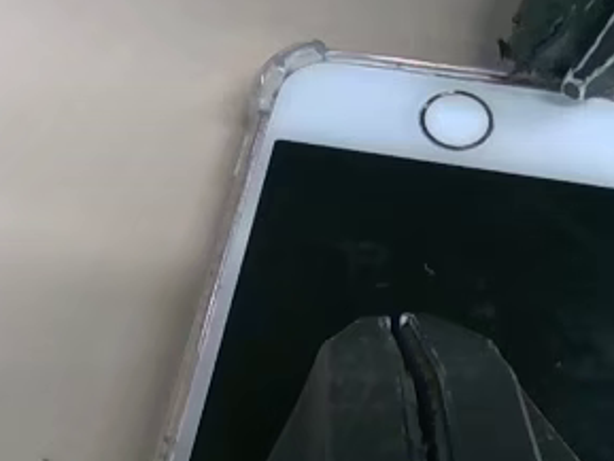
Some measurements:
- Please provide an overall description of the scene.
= A smartphone in a transparent case lies on a plain, light-coloured surface, with its screen facing upwards. Dark gripper fingers extend into the view from the bottom edge, and another dark object is partly visible at the top right.
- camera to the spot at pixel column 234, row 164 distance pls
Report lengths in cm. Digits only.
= 12.6
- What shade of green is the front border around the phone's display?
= The front border around the phone's display is white, not green.
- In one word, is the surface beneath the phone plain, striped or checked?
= Plain
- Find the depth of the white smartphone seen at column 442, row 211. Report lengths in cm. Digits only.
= 11.5
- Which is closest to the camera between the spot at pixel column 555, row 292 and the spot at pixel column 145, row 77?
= spot at pixel column 555, row 292
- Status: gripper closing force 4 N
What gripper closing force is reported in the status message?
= The reported gripper closing force is 4 N.
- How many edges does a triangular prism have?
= Nine edges
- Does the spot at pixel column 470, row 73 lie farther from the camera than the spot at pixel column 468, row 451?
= Yes
